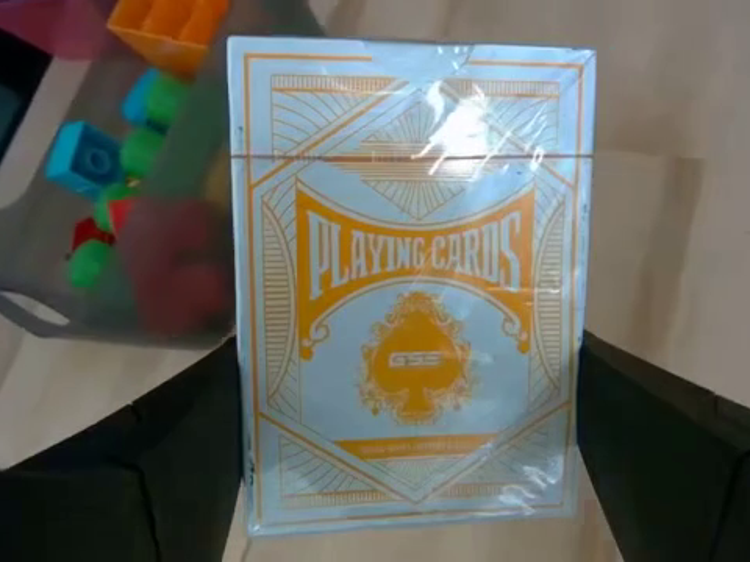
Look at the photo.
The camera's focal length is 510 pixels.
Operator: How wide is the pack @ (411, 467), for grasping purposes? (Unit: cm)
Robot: 6.3cm
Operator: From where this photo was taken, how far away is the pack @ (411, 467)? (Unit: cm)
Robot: 9.6cm
